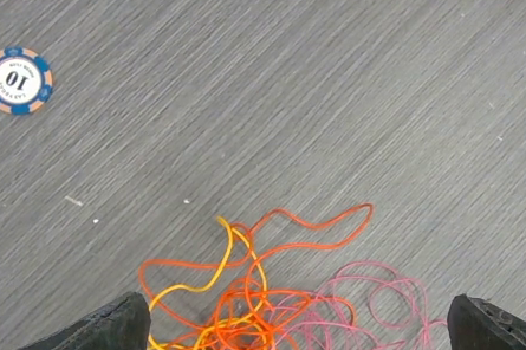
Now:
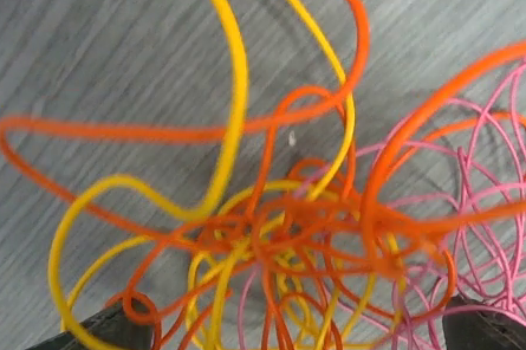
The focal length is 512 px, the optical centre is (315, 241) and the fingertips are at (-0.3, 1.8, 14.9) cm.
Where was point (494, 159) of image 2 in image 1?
[335, 320]
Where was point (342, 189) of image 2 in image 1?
[257, 325]
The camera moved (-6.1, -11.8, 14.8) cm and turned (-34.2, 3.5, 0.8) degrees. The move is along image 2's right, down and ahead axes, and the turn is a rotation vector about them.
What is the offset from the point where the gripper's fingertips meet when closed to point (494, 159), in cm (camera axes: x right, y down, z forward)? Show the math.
Same point in image 1: (335, 320)
Lens distortion: small
Corrected for the turn = (335, 320) rotated by (34.2, -3.5, -0.8) degrees = (302, -3)
Shift in x = 302 - 494 = -192 px
Pixels from centre = 302 - 315 = -13 px
Depth = (focal length * move right - pixels from centre * move ahead) / shift = (512 * (-6.1) - (-13) * 14.8) / (-192) = (-3123.2 - (-192.4)) / (-192) = -2930.8 / (-192) = 15.3 cm
Right of the camera = (x - centre x) * depth / focal length = (494 - 315) * 15.3 / 512 = 5.3 cm
Down from the camera = (y - centre y) * depth / focal length = (159 - 241) * 15.3 / 512 = -2.5 cm
From the fingertips = (right, down, depth) - fingertips = (5.3, -2.5, 15.3) - (-0.3, 1.8, 14.9) = (5.6, -4.3, 0.4) cm
Between the fingers? no
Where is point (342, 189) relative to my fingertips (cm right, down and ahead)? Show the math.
Same point in image 1: (257, 325)
Lens distortion: small
Corrected for the turn = (257, 325) rotated by (34.2, -3.5, -0.8) degrees = (217, 4)
Shift in y = 4 - 189 = -185 px
Pixels from centre = 4 - 241 = -237 px
Depth = (focal length * move down - pixels from centre * move ahead) / shift = (512 * (-11.8) - (-237) * 14.8) / (-185) = (-6041.6 - (-3507.6)) / (-185) = -2534 / (-185) = 13.7 cm
Right of the camera = (x - centre x) * depth / focal length = (342 - 315) * 13.7 / 512 = 0.7 cm
Down from the camera = (y - centre y) * depth / focal length = (189 - 241) * 13.7 / 512 = -1.4 cm
From the fingertips = (right, down, depth) - fingertips = (0.7, -1.4, 13.7) - (-0.3, 1.8, 14.9) = (1.0, -3.2, -1.2) cm
Between the fingers? no
